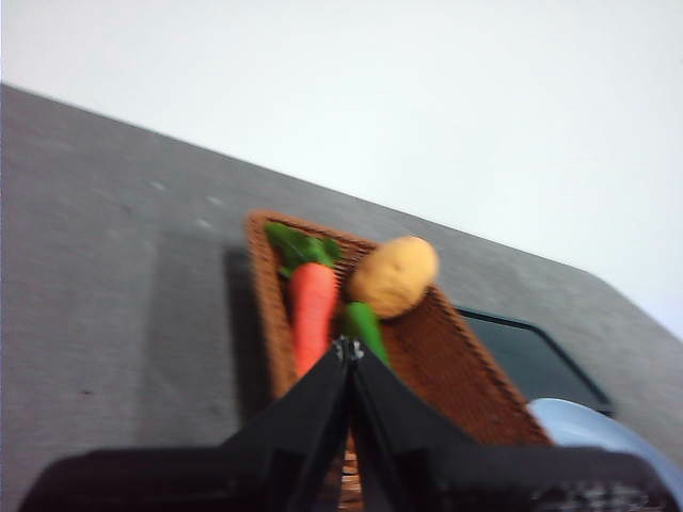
[INFO] est. distance the point at x=427, y=43 to the tan potato seen at x=395, y=276: 0.474 m
[INFO] the carrot depth from viewpoint: 0.362 m
[INFO] foreground pick, the basket seen at x=448, y=373 vs the point at x=667, y=300: the basket seen at x=448, y=373
[INFO] camera range to the point at x=337, y=410: 0.102 m
[INFO] the point at x=358, y=324 camera distance: 0.386 m
